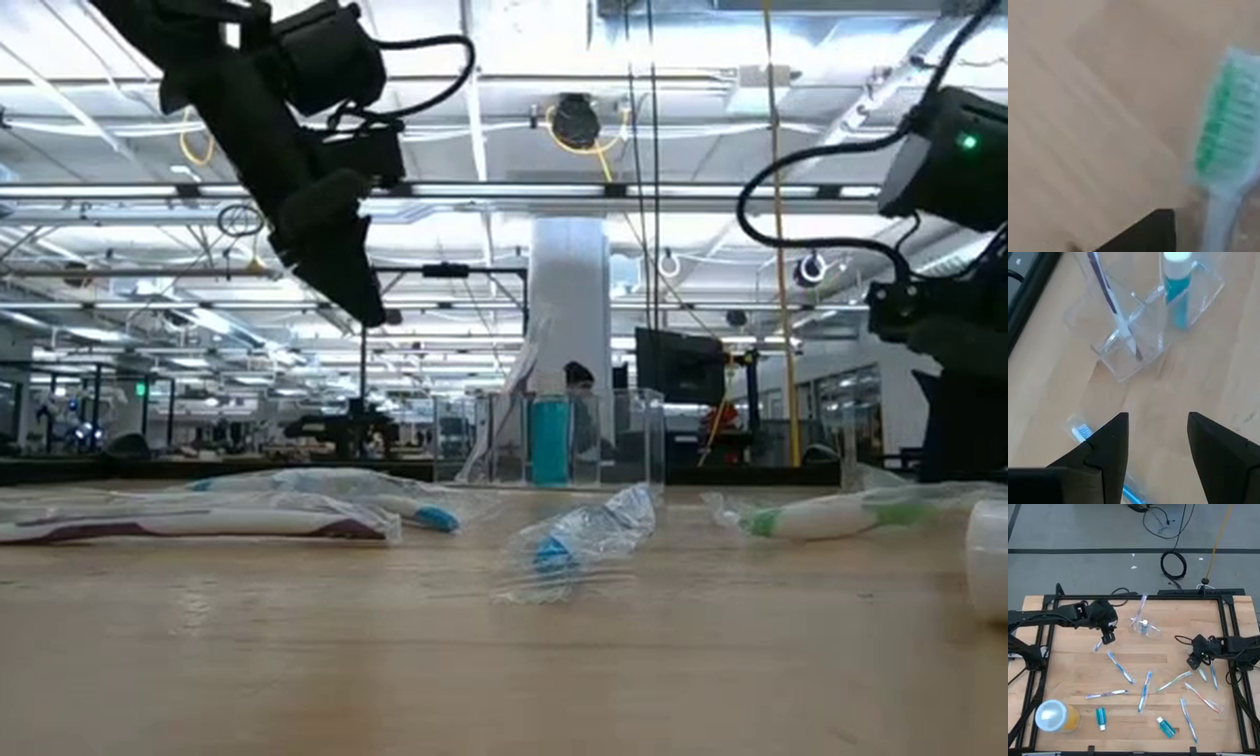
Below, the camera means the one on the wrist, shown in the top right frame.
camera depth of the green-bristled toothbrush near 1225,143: 4.4 inches
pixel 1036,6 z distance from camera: 5.2 inches
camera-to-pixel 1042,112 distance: 5.0 inches
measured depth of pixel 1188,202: 4.4 inches
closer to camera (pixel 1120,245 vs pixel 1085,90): Pixel 1120,245
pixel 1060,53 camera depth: 5.0 inches
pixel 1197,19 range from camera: 4.7 inches
